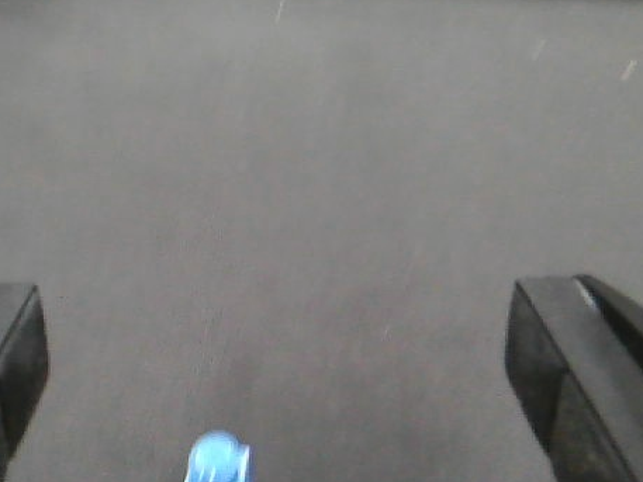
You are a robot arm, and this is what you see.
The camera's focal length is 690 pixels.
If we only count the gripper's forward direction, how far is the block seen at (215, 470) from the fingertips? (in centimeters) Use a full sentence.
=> The axial distance from the jaws to the block seen at (215, 470) is 18.2 centimeters.
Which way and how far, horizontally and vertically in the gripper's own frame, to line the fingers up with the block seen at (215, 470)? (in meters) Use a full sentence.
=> The in-plane displacement from the gripper axis to the block seen at (215, 470) amounts to 0.026 meters left and 0.227 meters down.
